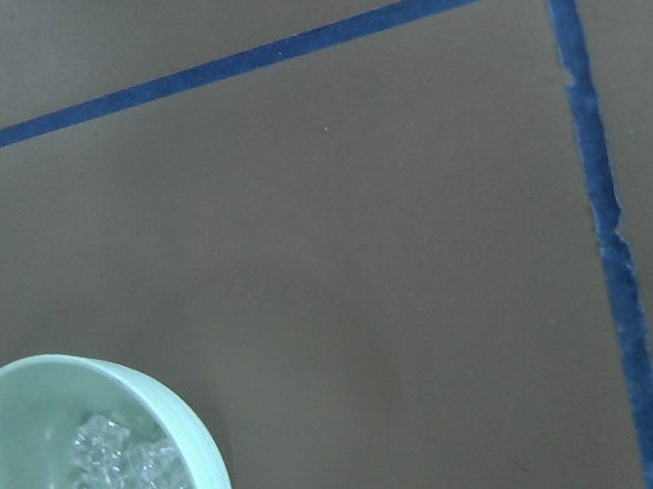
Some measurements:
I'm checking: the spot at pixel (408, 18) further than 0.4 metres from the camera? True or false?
False.
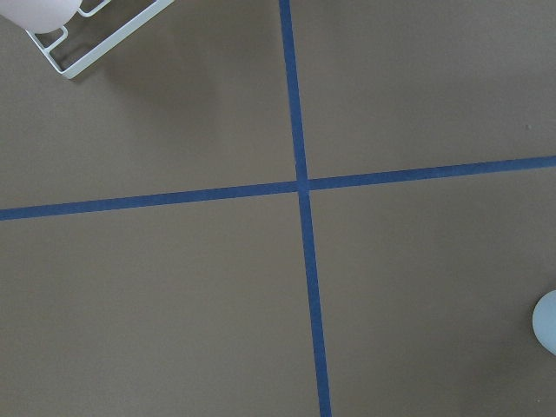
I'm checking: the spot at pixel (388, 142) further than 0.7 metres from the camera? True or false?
False.
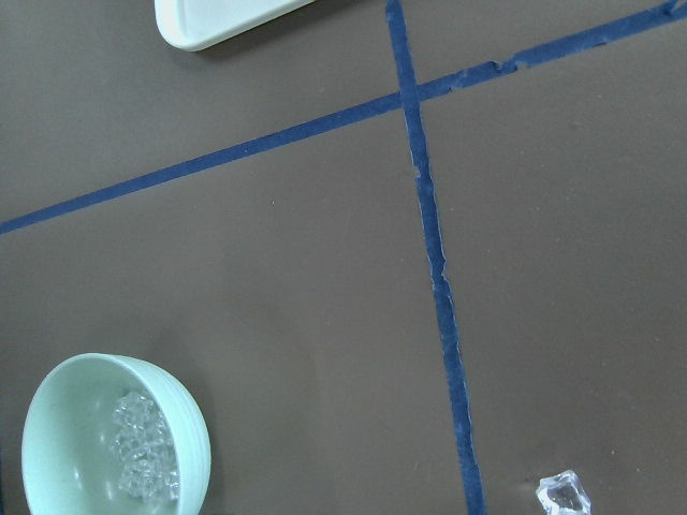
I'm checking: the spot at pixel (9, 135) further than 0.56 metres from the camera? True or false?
False.
